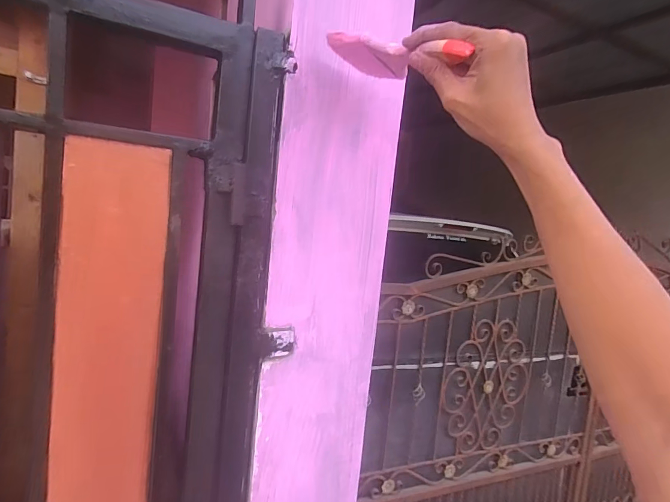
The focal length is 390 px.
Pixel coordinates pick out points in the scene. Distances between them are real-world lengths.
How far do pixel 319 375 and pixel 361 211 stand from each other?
22.6cm

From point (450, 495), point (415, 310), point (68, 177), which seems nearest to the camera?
point (68, 177)

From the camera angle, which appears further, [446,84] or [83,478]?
[83,478]

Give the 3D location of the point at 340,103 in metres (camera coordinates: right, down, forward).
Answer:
(0.007, -0.183, 0.491)

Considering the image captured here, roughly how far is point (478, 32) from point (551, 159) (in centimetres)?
11.4

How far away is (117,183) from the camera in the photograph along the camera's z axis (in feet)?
1.360

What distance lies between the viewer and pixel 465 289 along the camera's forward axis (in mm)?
1612

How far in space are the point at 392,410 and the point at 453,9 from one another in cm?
200.4

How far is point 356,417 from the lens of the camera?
0.561 metres

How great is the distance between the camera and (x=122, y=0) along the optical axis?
0.394m

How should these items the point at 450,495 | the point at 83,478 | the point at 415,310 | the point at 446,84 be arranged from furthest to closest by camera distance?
the point at 450,495 → the point at 415,310 → the point at 83,478 → the point at 446,84

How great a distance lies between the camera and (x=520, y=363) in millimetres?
1812

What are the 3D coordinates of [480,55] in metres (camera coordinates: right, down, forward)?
(0.113, -0.152, 0.306)

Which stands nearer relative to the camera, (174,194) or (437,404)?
(174,194)

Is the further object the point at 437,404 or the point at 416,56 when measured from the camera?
the point at 437,404

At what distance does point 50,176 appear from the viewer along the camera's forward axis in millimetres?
386

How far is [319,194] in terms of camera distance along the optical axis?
0.493 metres

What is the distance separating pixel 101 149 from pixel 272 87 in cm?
19.6

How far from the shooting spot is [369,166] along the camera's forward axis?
1.711ft

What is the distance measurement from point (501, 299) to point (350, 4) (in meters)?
1.501

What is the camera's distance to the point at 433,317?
5.124ft

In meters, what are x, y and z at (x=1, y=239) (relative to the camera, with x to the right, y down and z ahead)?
(-0.321, -0.011, 0.379)

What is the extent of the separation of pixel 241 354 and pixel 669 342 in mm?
409
